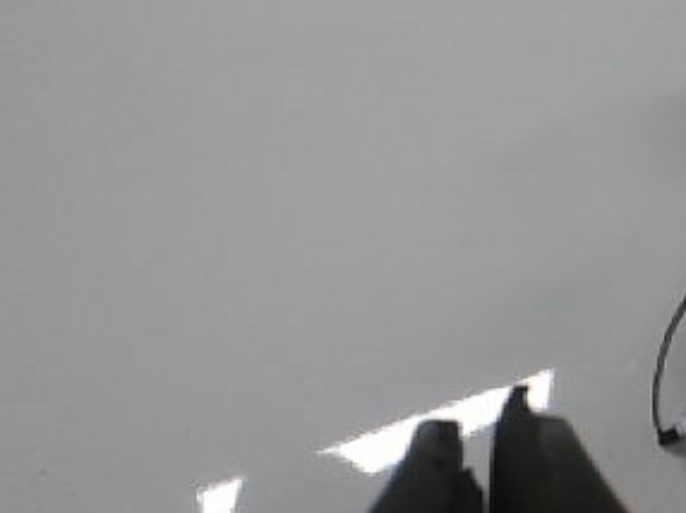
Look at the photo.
Give me the depth of point 303,255.
About 437 millimeters

From where this photo was taken, how far away is point 416,149?
About 455 millimeters

Compute the depth of point 296,183 in camera coordinates.
About 444 millimeters

How far is point 516,130 from where the picture was taken?
About 464 millimeters

How long would a straight line from point 516,130 to point 303,255 be?
About 101 millimeters

Guess how far point 622,485 is from the lens.
About 430 millimeters

Checking: how far is point 682,437 from point 416,149?
About 150 millimeters

From where this photo was taken, how far away is point 682,437?
About 437 millimeters

